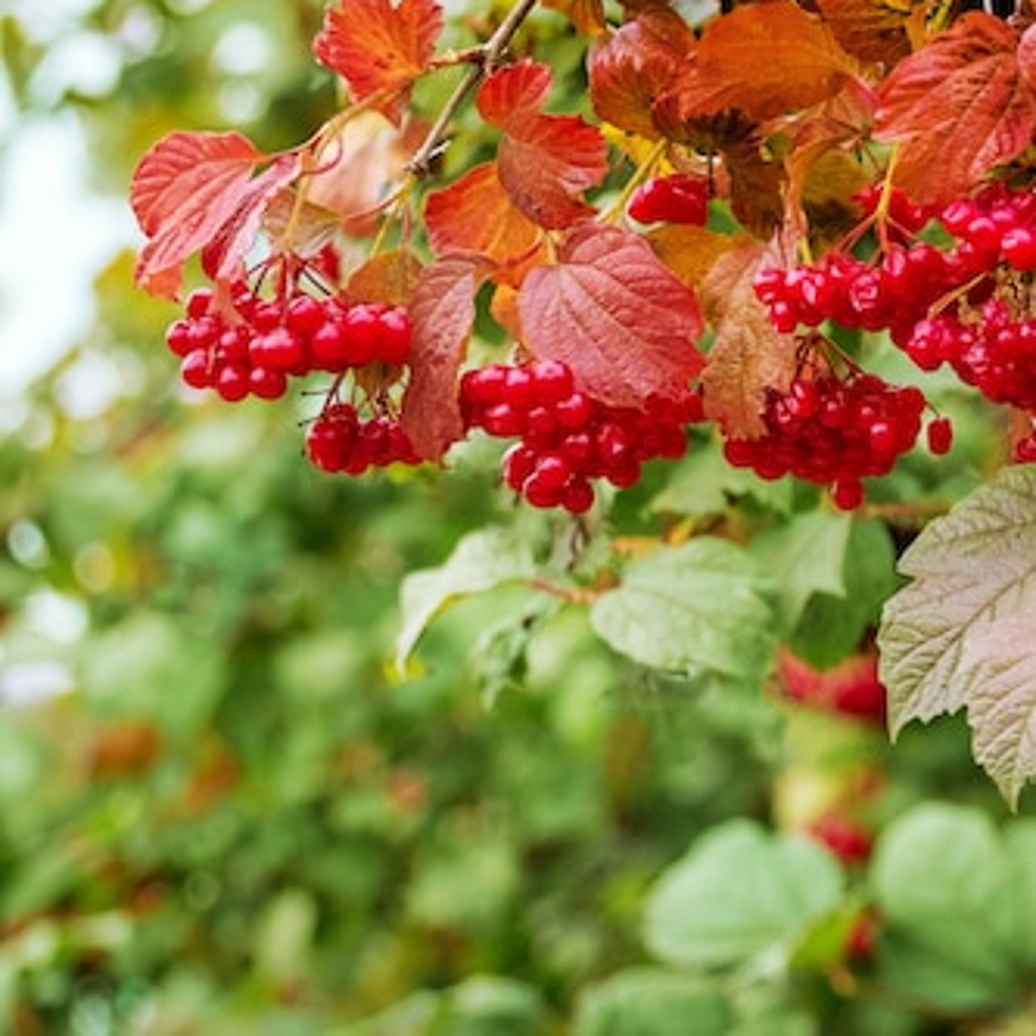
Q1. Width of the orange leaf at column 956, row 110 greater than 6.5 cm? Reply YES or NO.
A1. NO

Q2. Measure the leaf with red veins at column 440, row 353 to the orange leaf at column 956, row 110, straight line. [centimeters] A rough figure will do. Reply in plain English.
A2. Going straight from the leaf with red veins at column 440, row 353 to the orange leaf at column 956, row 110 covers 15 cm.

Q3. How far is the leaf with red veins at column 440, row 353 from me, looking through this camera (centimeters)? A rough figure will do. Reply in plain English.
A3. The range from the camera to the leaf with red veins at column 440, row 353 is 85 cm.

